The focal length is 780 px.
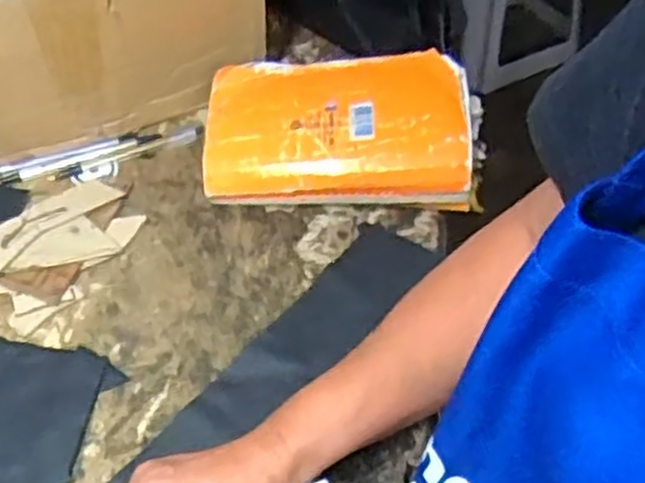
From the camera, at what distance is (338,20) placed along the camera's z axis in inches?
29.34

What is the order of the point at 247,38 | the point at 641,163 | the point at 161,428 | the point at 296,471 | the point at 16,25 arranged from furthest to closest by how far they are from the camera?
the point at 247,38, the point at 16,25, the point at 161,428, the point at 296,471, the point at 641,163

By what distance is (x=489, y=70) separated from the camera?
1.892m

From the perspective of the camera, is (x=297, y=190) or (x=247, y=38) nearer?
(x=297, y=190)

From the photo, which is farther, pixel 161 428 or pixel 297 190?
pixel 297 190

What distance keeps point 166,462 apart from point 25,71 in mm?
334

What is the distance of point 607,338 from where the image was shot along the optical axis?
26.2 cm

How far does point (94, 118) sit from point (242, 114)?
5.00 inches

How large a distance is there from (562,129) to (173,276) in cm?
30.1

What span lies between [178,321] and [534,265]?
31.0cm

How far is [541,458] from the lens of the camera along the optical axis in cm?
28.4

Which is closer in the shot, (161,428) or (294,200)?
(161,428)

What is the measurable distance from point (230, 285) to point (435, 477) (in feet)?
0.804

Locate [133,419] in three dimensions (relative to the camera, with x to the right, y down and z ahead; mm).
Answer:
(-118, 111, 474)

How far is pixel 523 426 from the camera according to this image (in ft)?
0.965

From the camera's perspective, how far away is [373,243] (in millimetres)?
578

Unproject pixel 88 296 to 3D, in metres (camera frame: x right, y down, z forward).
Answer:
(-0.167, 0.039, 0.544)

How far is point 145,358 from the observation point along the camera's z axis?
0.509m

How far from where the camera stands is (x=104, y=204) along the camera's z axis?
611mm

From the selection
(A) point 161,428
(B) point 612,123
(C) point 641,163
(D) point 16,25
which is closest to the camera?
(C) point 641,163

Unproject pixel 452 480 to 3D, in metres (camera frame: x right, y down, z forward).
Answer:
(0.059, 0.108, 0.349)

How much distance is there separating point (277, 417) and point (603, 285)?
8.36 inches

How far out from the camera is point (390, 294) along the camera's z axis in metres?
0.530
